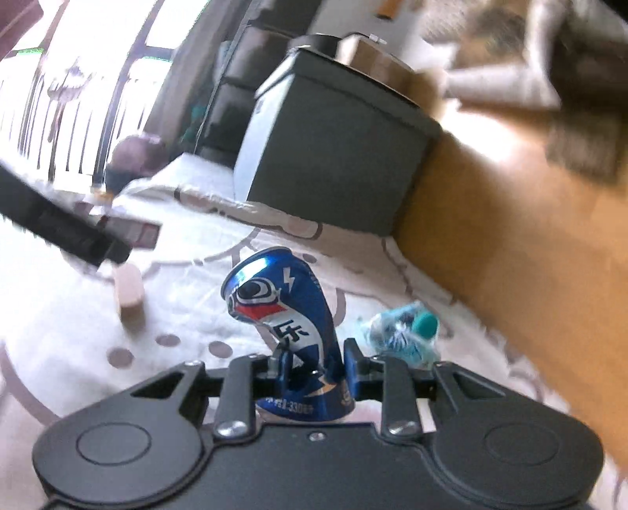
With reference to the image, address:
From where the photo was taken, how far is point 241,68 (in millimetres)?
993

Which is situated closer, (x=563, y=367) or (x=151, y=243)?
(x=151, y=243)

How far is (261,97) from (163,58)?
122.5 cm

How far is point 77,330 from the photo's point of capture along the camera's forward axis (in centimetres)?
16.0

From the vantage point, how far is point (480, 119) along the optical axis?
0.497 metres

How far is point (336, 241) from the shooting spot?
0.602 m

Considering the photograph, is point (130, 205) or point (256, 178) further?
point (256, 178)

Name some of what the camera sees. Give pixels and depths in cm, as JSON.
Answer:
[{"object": "crushed blue can", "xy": [290, 314], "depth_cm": 12.9}, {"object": "bed", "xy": [79, 325], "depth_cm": 16.4}]

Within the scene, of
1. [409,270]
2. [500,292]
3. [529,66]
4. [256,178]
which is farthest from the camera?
[409,270]

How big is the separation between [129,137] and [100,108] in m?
0.758

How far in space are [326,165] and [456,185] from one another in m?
0.276

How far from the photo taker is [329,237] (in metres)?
0.598

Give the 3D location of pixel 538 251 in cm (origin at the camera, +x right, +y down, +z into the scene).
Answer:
(34.4, -3.4, 37.3)

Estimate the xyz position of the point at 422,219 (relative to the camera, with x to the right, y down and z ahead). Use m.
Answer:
(0.226, -0.120, 0.626)

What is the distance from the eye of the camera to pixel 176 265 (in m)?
0.301

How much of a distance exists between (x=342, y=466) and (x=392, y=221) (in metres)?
0.674

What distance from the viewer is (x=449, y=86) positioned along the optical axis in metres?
0.495

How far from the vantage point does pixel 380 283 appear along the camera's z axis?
1.619 feet
